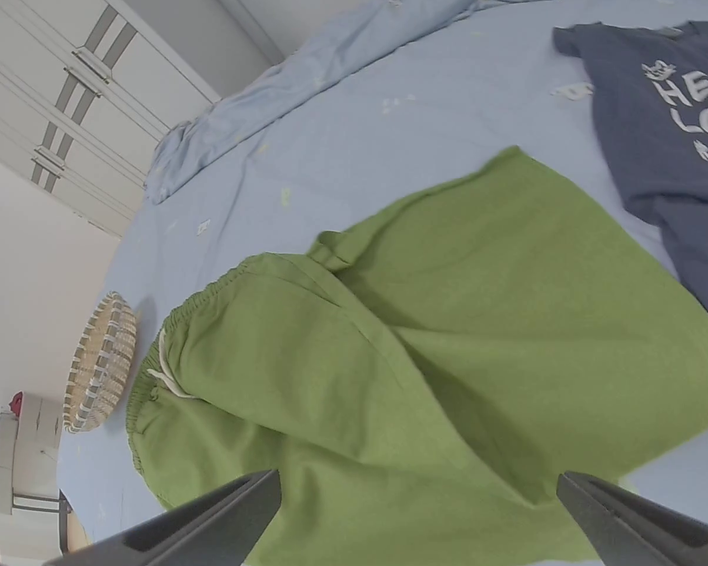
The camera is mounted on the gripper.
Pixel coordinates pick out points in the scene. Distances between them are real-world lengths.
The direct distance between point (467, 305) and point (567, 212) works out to 10.0 centimetres.
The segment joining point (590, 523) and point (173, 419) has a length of 37.5 centimetres.
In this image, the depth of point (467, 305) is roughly 18.9 centimetres.
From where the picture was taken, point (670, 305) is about 11.4 centimetres away.
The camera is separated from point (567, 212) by 18.0 centimetres.
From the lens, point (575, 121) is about 22.5 centimetres away.
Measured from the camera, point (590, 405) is 12.2 centimetres away.
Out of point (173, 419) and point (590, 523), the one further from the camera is point (173, 419).
